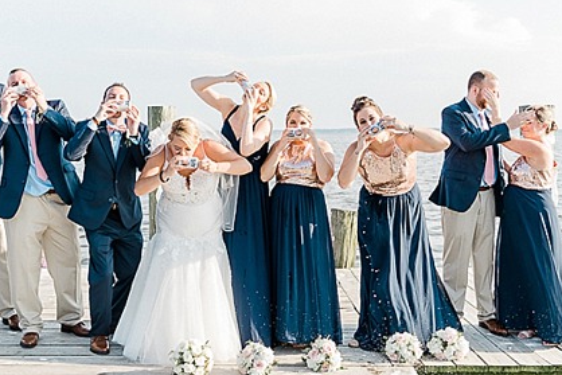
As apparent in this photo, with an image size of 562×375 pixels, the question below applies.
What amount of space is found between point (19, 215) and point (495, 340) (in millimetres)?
3720

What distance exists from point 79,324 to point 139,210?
1.04 metres

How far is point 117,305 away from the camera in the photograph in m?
5.64

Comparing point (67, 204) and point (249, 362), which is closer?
point (249, 362)

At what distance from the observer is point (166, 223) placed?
5.24m

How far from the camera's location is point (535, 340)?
573 centimetres

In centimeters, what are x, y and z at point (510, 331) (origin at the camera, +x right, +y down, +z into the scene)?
(175, 109, 583)

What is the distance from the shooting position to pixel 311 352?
194 inches

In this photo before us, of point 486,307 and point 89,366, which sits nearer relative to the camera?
point 89,366

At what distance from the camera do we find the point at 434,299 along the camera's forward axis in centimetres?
544

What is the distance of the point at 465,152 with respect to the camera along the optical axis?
19.1ft

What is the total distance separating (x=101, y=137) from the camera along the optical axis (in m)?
5.37

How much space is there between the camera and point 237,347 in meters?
5.11

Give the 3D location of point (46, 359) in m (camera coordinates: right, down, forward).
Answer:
(-1.63, 1.19, 5.14)

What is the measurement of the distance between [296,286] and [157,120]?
148 inches

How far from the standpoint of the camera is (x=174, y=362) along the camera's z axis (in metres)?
4.71

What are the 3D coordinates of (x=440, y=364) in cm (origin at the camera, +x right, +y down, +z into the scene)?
(108, 120, 516)

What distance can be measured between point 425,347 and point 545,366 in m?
0.80

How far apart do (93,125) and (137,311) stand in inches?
53.7

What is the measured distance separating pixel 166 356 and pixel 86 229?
109 centimetres
